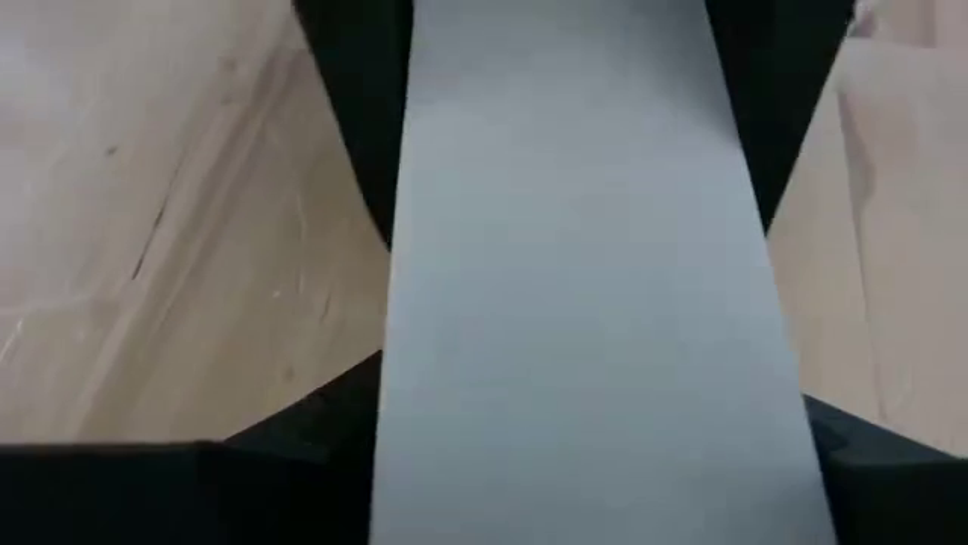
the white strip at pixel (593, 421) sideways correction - 0.3 cm to the right
